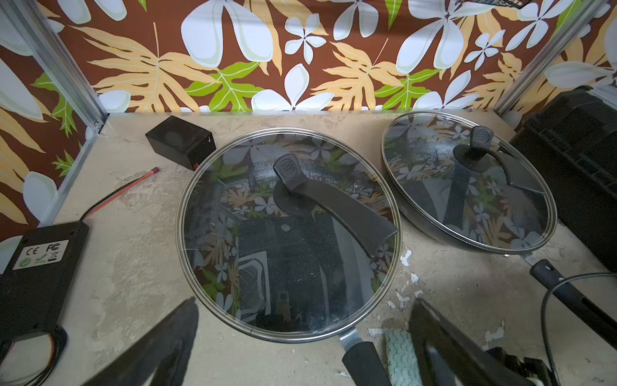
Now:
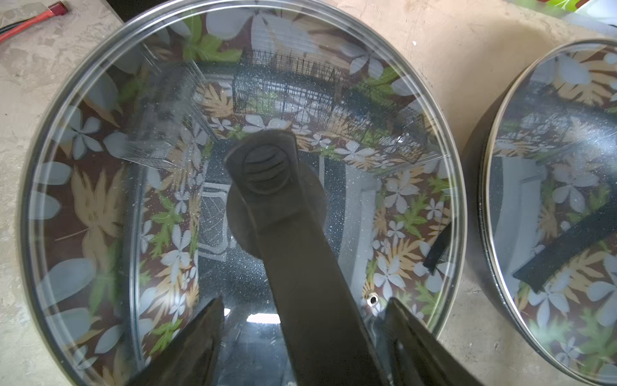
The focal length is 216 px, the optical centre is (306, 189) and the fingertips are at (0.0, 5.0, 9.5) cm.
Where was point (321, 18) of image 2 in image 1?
[292, 133]
